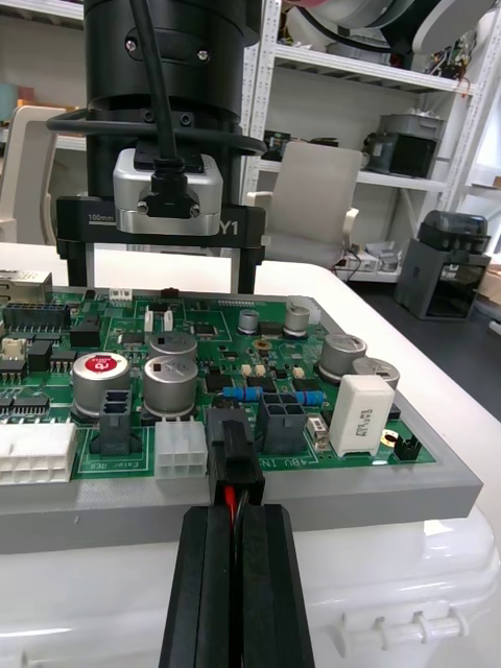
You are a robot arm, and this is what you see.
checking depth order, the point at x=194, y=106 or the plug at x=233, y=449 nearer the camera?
plug at x=233, y=449
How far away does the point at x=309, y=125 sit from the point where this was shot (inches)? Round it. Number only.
112
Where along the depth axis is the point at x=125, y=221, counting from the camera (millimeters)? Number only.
153
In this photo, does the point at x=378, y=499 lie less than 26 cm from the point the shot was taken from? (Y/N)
Y
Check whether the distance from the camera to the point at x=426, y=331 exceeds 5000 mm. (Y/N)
N
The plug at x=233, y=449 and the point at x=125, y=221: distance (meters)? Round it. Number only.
0.09
